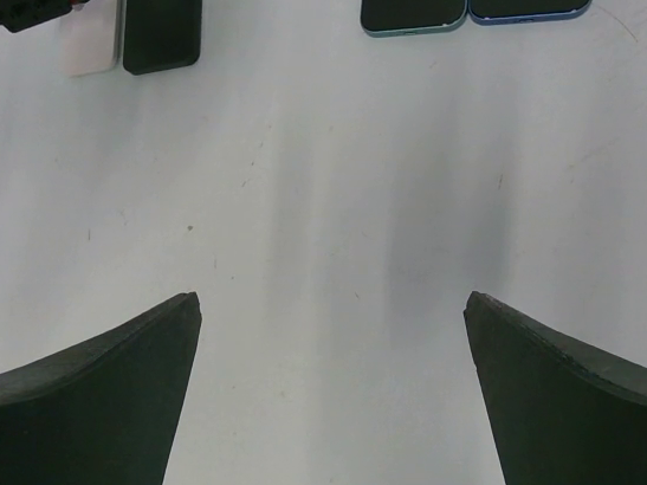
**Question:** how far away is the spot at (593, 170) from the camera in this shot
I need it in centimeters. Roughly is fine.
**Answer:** roughly 26 centimeters

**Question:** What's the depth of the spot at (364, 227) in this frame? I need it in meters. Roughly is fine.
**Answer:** roughly 0.31 meters

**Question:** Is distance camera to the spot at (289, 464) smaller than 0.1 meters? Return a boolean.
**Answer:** false

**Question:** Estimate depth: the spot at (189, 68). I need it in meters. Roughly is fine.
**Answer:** roughly 0.37 meters

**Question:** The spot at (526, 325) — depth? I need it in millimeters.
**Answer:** roughly 108 millimeters

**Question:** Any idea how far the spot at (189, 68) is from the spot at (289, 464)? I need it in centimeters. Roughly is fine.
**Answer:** roughly 31 centimeters

